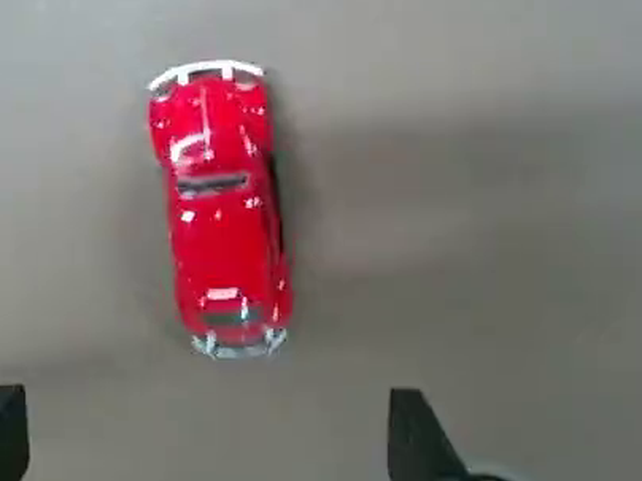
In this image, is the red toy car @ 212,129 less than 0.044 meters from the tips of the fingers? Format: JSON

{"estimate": false}

